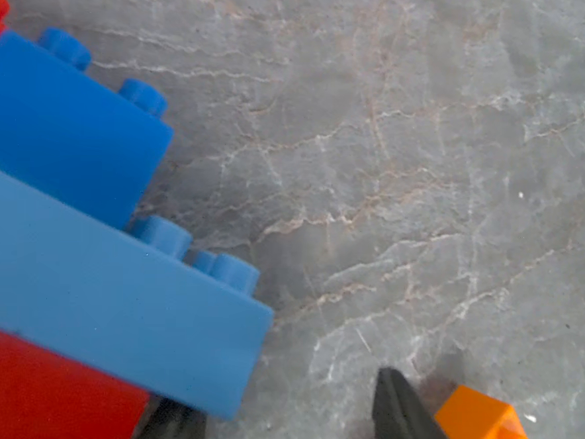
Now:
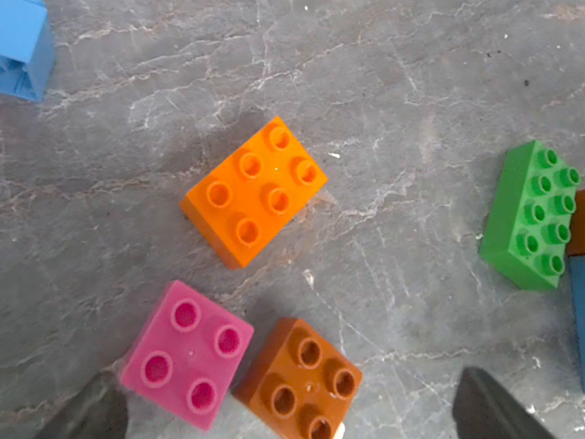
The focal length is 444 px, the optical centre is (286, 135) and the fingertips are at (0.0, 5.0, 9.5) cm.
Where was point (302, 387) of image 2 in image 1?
out of view
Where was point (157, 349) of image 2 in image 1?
out of view
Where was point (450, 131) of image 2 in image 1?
out of view
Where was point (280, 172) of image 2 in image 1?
out of view
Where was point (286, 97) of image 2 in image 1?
[489, 331]
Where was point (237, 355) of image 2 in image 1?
out of view
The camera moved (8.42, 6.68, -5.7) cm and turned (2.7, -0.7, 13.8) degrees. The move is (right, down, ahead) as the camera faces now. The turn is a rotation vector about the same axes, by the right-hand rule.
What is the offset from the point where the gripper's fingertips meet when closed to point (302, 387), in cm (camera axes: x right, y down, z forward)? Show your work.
Match in image 1: out of view, so can't triangulate
Depth by eye: about 15.2 cm
Right of the camera: about 0.5 cm
Down from the camera: about 8.0 cm
Offset = (right, down, depth) - fingertips = (0.5, 8.0, 15.2) - (0.0, 5.0, 9.5) = (0.5, 3.0, 5.7) cm
Would the fingertips close on that exact spot? no
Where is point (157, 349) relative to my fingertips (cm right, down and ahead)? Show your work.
Match in image 1: out of view, so can't triangulate
Depth by eye: about 13.9 cm
Right of the camera: about -4.1 cm
Down from the camera: about 6.2 cm
Offset = (right, down, depth) - fingertips = (-4.1, 6.2, 13.9) - (0.0, 5.0, 9.5) = (-4.1, 1.2, 4.4) cm
Would the fingertips close on that exact spot? no
